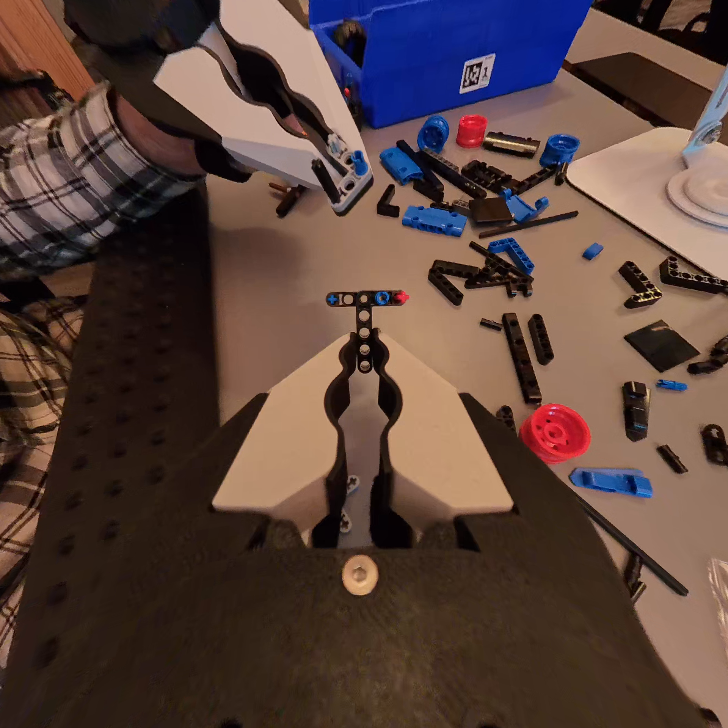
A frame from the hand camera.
**which one closer to camera, the spot at (565,138) or the spot at (115,261)?
A. the spot at (115,261)
B. the spot at (565,138)**
A

**Estimate how far the spot at (25,309) lies from the spot at (302,150) in the physical scene.
A. 0.082 metres
B. 0.142 metres
C. 0.421 metres
D. 0.244 metres**
C

**How far away from the viewer does the spot at (302,150) sit?
A. 0.275 metres
B. 0.067 metres
C. 0.135 metres**
C

**Can you measure the spot at (565,138) to the spot at (135,510)?
A. 0.268 metres
B. 0.151 metres
C. 0.476 metres
D. 0.085 metres**
C

**How far away from the viewer does the spot at (30,77) sit?
A. 0.833 metres
B. 0.380 metres
C. 1.826 metres
D. 4.002 metres**
B

